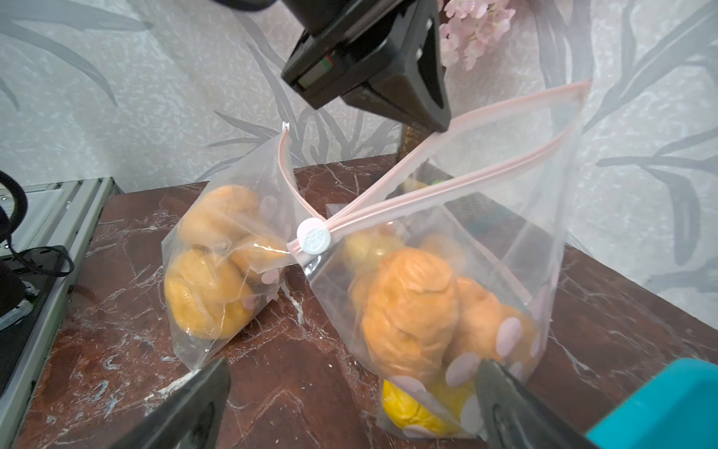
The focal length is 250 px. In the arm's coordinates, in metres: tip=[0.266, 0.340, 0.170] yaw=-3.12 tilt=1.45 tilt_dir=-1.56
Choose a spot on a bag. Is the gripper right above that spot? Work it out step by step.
Bag: at (225, 254)
Spot straight below the gripper: below the image
Error right in the image ≈ -0.105 m
Error up in the image ≈ 0.112 m
Image right, in the arm's axes = (cos(yaw), sin(yaw)) = (cos(-3.12), sin(-3.12)) = (-1.000, -0.022)
Image up, in the arm's axes = (-sin(yaw), cos(yaw)) = (0.022, -1.000)
Move = error right × image right + error up × image up = -0.105 × (-1.000, -0.022) + 0.112 × (0.022, -1.000) = (0.107, -0.110) m
Goal = tip + move = (0.266, 0.340) + (0.107, -0.110) = (0.373, 0.230) m
Length of the move = √(0.107² + (-0.110)²) = 0.153 m
Lined up (within 0.02 m)? 0.153 ≥ 0.02, so no
